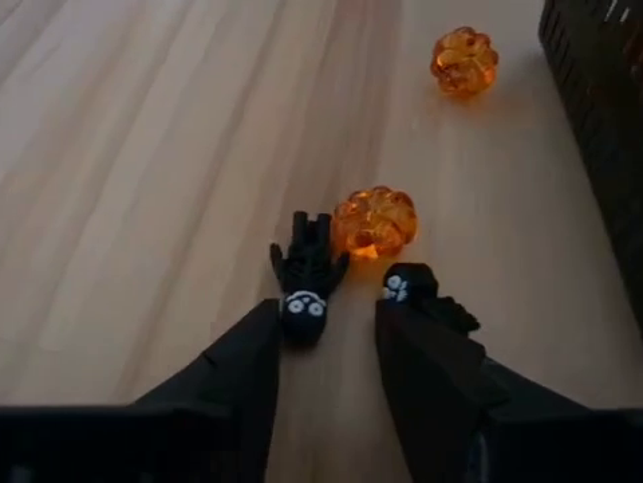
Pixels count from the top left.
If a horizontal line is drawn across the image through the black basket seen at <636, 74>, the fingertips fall below it.
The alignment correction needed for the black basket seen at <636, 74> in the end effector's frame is 0.074 metres to the right and 0.059 metres up.
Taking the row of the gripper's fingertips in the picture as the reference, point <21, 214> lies above it.
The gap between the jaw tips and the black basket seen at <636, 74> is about 0.096 metres.
